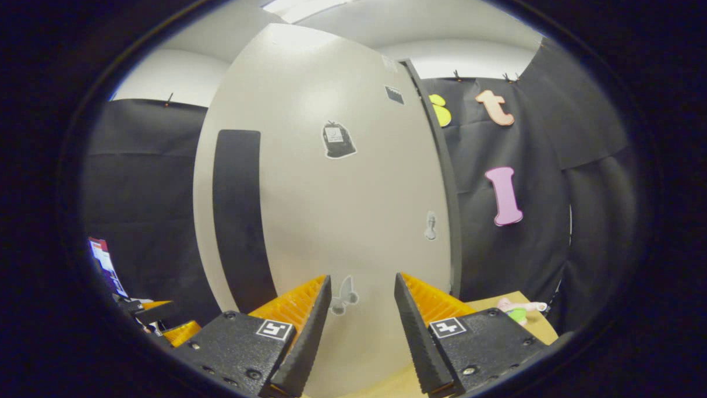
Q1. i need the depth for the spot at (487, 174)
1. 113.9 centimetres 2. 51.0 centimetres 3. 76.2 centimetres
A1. 3

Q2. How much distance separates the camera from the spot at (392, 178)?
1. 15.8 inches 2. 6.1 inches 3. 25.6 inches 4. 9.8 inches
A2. 4

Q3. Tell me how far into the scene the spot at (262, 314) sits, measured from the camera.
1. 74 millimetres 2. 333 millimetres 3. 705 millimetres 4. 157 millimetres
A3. 1

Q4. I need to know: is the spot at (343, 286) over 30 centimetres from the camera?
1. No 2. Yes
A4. 1

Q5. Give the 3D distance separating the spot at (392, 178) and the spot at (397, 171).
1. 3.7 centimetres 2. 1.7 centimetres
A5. 2

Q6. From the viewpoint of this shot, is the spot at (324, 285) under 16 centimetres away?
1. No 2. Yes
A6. 2

